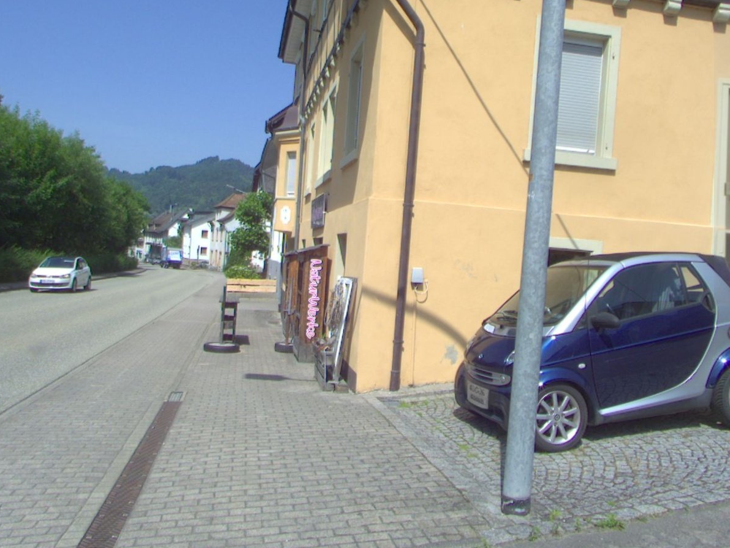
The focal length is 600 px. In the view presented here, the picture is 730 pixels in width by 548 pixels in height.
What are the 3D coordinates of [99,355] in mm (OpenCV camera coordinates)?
(-4537, 1324, 10115)

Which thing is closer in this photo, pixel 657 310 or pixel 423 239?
pixel 657 310

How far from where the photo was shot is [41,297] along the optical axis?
20104mm

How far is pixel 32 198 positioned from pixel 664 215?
36733 mm

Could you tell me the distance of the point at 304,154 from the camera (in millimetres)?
16661

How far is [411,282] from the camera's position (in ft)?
24.7

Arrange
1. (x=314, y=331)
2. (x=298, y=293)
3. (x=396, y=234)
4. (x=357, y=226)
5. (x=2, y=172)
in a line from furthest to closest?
(x=2, y=172) → (x=298, y=293) → (x=314, y=331) → (x=357, y=226) → (x=396, y=234)

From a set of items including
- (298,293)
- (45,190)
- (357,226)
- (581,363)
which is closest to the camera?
(581,363)

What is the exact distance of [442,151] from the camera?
25.0 feet

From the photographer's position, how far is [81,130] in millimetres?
39973

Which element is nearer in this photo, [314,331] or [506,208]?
[506,208]

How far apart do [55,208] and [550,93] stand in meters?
44.0

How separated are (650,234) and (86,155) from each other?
131 feet

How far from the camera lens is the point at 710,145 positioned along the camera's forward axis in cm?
837

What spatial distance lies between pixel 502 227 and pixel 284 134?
12.4 meters

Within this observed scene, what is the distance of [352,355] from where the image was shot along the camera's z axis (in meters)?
7.75

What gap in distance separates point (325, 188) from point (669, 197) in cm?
605

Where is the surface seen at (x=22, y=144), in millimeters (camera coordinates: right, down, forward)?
(-20975, -7607, 35773)

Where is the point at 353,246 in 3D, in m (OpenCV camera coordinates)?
(-0.15, -0.35, 8.23)

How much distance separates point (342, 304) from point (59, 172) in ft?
119

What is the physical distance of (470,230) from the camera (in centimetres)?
768

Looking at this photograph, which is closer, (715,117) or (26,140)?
(715,117)

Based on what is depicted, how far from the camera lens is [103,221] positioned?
44595mm
